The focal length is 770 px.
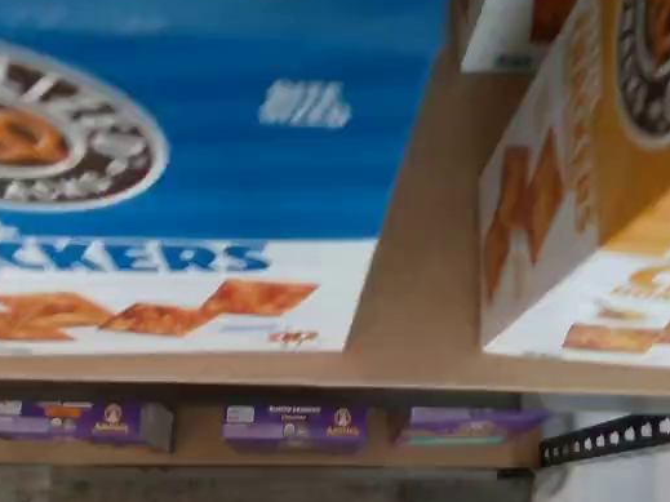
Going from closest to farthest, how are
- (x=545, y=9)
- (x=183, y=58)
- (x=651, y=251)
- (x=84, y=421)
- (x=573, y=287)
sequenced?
1. (x=183, y=58)
2. (x=651, y=251)
3. (x=573, y=287)
4. (x=545, y=9)
5. (x=84, y=421)

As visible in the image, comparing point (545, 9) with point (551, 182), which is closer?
point (551, 182)

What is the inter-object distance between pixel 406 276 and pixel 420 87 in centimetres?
20.2

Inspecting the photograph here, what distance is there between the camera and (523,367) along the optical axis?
30.4cm

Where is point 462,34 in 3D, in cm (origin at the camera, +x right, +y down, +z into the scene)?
(5.5, -9.3, 33.7)

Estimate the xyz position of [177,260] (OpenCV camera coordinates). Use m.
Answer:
(-0.038, 0.002, 0.189)

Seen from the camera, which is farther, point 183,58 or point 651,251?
point 651,251

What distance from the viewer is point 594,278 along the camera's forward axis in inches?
7.87

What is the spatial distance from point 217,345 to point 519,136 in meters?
0.130

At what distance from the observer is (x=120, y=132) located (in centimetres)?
13.1

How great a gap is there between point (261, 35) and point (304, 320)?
0.157 meters

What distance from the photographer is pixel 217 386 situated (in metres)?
0.320

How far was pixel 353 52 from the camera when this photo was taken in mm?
106

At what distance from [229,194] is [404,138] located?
0.040 meters

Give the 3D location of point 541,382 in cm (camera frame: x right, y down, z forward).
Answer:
(8.1, 5.2, 30.3)

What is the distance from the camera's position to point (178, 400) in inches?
13.74

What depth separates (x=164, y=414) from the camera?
0.859m

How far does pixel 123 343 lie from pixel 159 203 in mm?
134

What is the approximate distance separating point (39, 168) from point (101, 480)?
910mm

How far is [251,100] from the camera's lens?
0.391 ft

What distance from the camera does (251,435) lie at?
28.84 inches

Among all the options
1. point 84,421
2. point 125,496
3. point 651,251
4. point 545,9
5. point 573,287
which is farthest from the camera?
point 125,496

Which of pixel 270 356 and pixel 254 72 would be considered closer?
pixel 254 72
